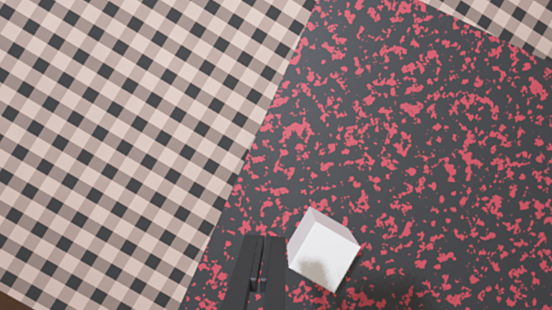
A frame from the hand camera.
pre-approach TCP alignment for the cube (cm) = right by 3.0, down by 6.8
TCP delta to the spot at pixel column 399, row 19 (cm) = right by 9.7, up by 9.0, forward by 16.5
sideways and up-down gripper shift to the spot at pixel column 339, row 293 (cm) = right by 4.8, down by 13.0
